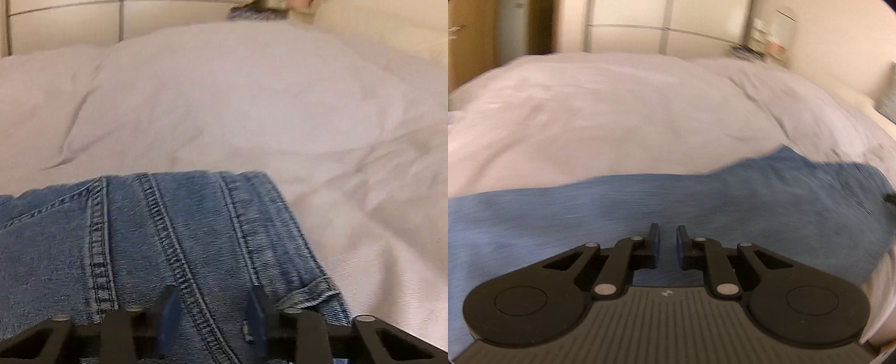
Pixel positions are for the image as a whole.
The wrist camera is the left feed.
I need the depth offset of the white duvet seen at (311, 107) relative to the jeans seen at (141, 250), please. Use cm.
26.1cm

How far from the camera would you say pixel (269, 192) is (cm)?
19.6cm

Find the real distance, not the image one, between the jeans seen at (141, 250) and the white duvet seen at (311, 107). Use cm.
33.2cm

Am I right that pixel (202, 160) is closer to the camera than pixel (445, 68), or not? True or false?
true

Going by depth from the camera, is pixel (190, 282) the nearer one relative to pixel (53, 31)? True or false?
true

